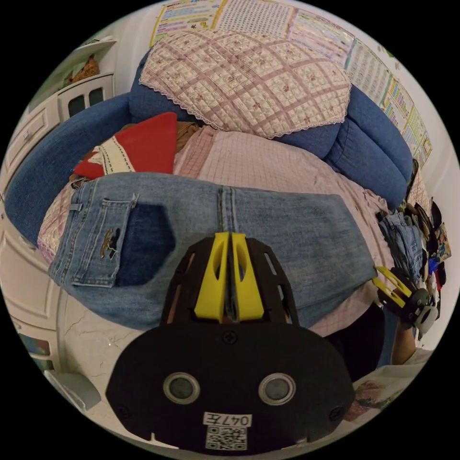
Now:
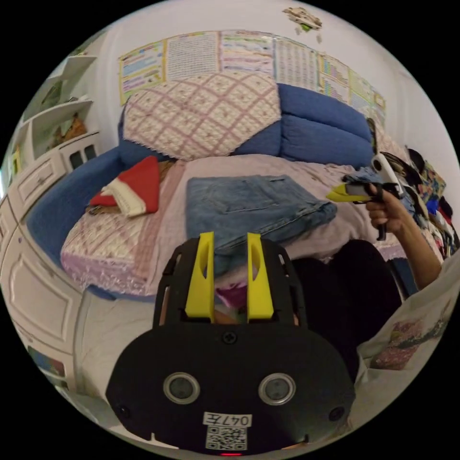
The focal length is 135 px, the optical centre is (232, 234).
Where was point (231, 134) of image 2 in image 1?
[286, 115]
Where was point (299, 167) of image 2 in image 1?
[343, 185]
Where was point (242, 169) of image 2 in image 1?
[288, 167]
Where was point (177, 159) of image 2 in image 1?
[204, 124]
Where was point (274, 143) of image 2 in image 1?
[327, 145]
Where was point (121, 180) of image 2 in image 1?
[118, 141]
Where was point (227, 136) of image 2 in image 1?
[280, 116]
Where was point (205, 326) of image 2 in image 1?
on the gripper
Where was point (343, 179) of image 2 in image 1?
[377, 216]
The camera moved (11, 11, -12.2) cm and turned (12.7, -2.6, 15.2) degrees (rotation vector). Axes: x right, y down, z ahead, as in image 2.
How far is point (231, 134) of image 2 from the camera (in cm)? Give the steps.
In image 1: (286, 115)
Lens distortion: too large to triangulate
Estimated depth ≈ 57.1 cm
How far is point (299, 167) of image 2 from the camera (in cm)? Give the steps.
In image 1: (343, 185)
Lens distortion: too large to triangulate
Estimated depth ≈ 61.4 cm
